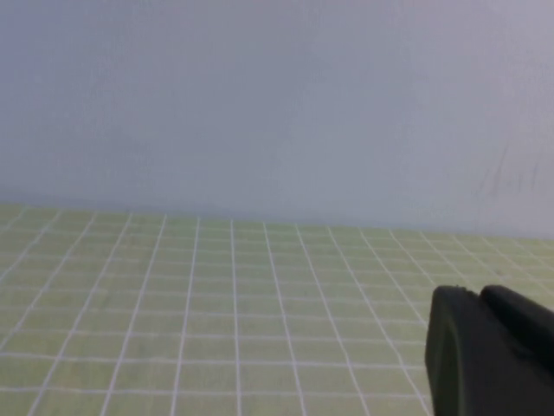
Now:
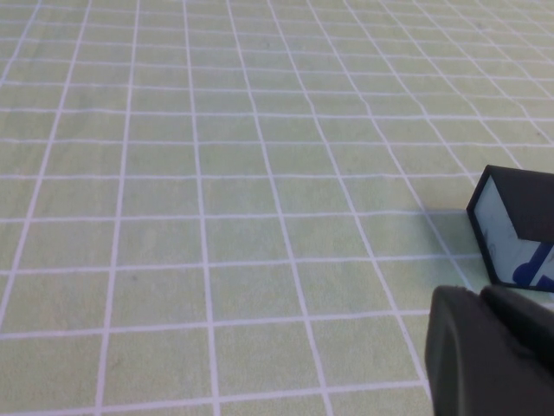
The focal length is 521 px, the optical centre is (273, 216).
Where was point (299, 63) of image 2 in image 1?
[334, 311]
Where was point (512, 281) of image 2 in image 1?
out of view
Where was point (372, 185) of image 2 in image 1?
out of view
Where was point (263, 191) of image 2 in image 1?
out of view
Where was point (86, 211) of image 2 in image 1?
out of view
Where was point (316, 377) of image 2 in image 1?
out of view
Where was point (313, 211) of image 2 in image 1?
out of view
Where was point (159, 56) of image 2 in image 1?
[210, 305]
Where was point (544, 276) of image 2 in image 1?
out of view
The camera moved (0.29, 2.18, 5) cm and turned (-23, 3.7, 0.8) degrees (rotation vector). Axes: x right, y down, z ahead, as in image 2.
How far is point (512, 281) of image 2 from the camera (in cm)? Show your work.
Match in image 1: out of view, so can't triangulate
Depth ~ 29.5 cm
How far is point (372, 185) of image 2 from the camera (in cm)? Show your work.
Match in image 1: out of view, so can't triangulate
Depth ~ 36.1 cm
